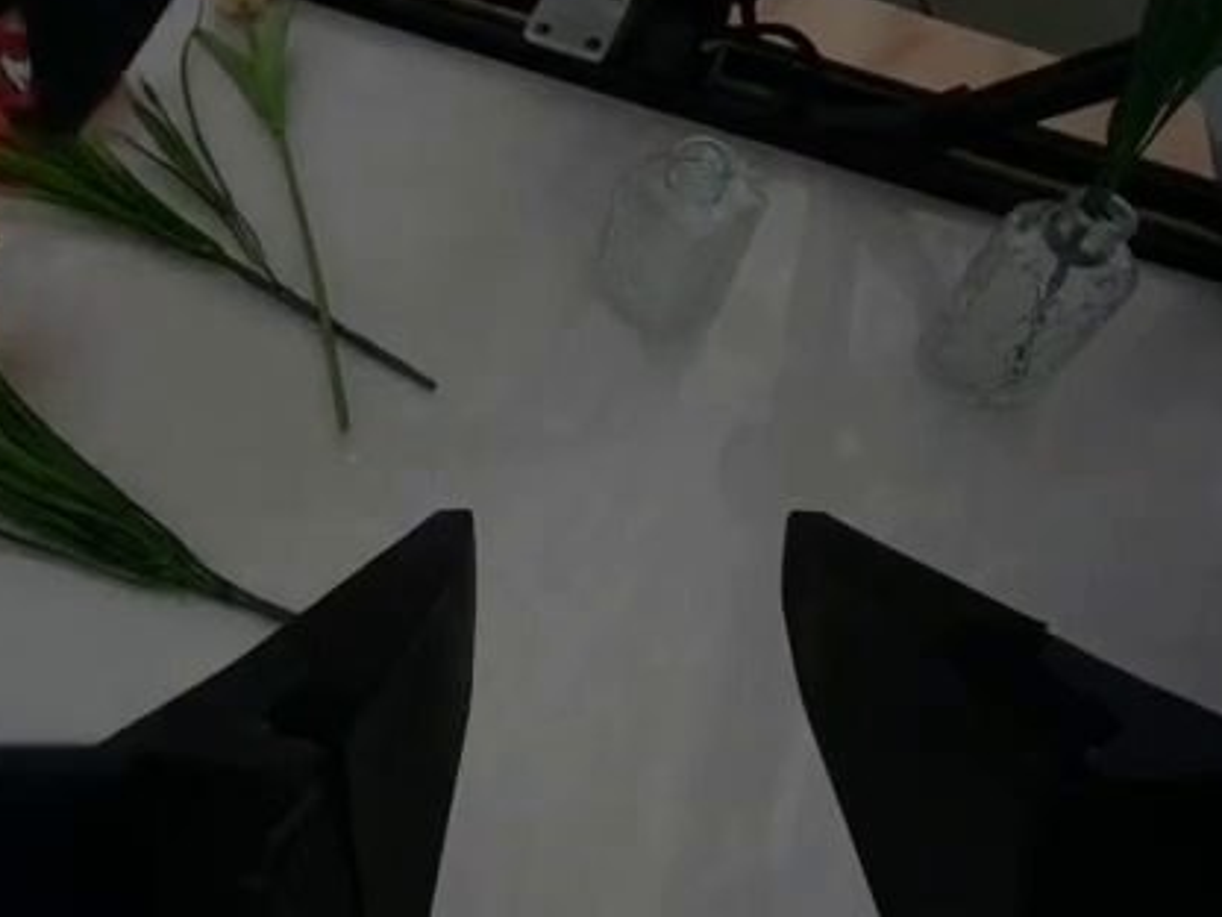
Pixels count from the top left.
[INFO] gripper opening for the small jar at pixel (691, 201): 0.065 m
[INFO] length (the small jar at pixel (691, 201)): 0.098 m
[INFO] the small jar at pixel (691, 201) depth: 0.427 m
